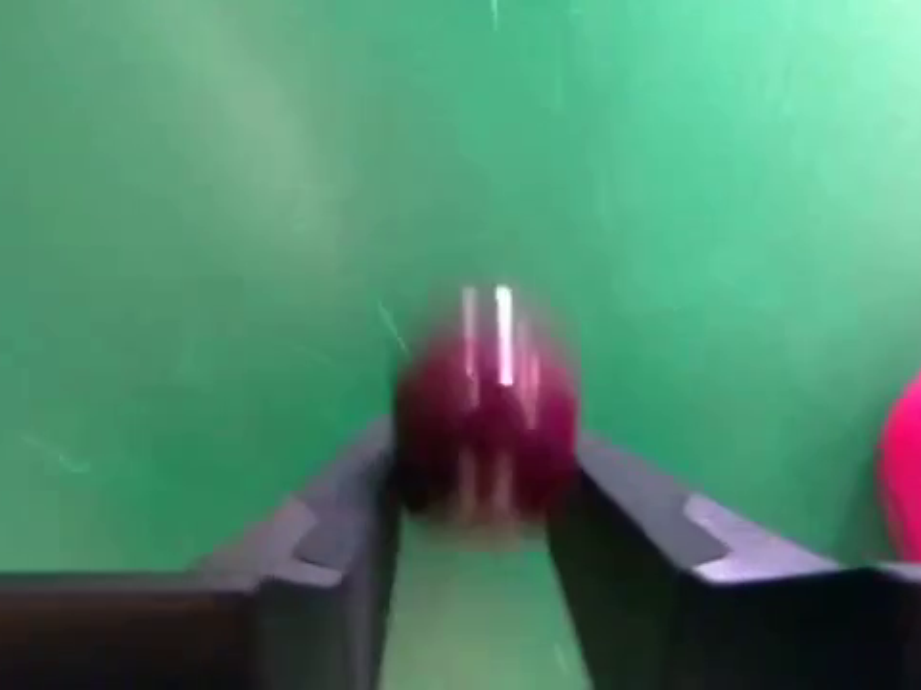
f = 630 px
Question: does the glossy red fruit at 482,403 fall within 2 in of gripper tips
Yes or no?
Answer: yes

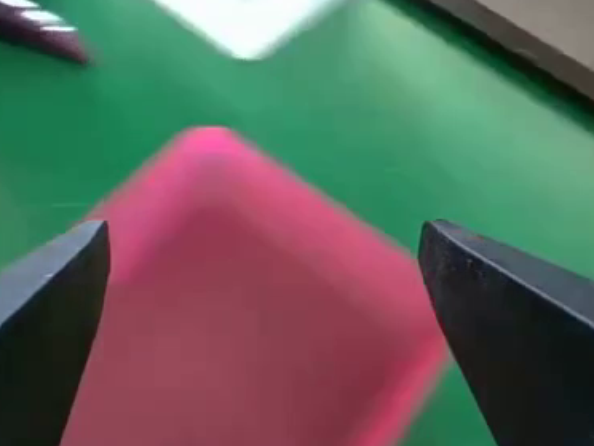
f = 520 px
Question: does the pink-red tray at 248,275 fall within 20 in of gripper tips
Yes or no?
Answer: yes

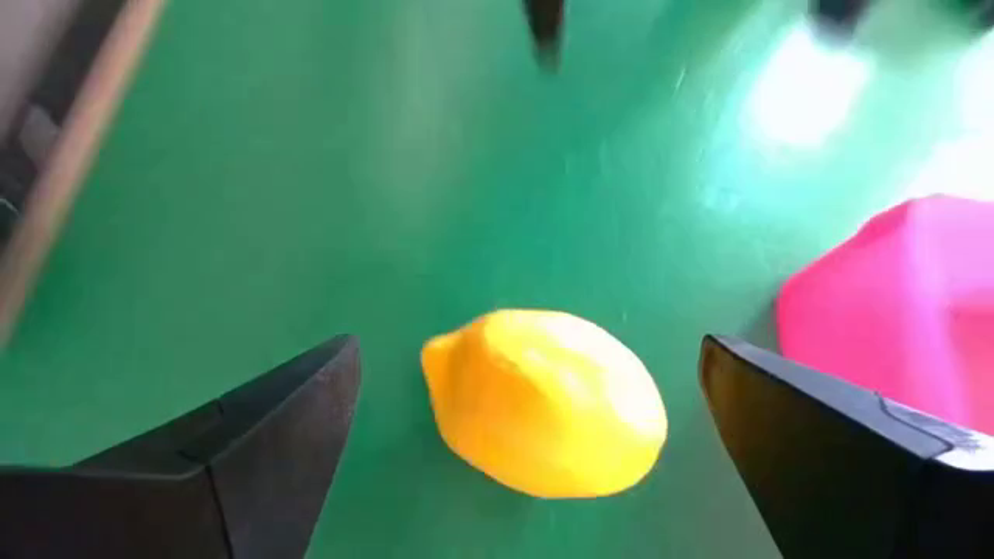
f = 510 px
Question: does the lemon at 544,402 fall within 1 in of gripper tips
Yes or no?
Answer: yes

